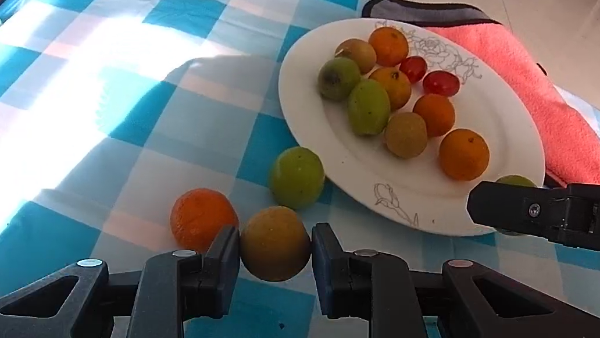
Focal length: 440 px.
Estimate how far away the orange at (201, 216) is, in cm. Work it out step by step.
Physical size ≈ 3.1 cm
Opposite edges: (175, 238), (226, 197)
Size in pixels = sqrt((226 - 175)^2 + (238 - 197)^2) = 65 px
Distance from the camera = focal length * physical size / size in pixels = 440 * 3.1 / 65 = 21.0 cm
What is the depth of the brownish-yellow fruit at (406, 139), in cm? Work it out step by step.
Physical size ≈ 2.8 cm
Opposite edges: (406, 112), (406, 158)
Size in pixels = 158 - 112 = 46 px
Distance from the camera = focal length * physical size / size in pixels = 440 * 2.8 / 46 = 26.8 cm
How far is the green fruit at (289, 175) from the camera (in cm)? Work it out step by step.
Physical size ≈ 2.8 cm
Opposite edges: (270, 169), (322, 186)
Size in pixels = sqrt((322 - 270)^2 + (186 - 169)^2) = 55 px
Distance from the camera = focal length * physical size / size in pixels = 440 * 2.8 / 55 = 22.4 cm
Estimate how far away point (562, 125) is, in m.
0.298
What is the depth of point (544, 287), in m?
0.229
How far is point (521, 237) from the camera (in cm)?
25.3
